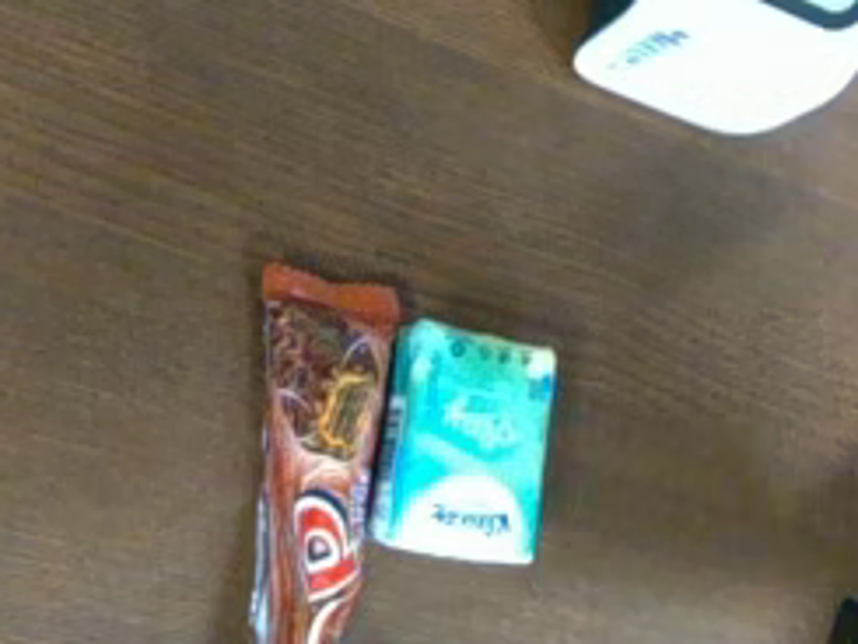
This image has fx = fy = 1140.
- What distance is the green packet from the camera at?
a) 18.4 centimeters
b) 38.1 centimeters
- b
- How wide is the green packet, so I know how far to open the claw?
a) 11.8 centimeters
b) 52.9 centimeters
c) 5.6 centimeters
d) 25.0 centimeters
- c
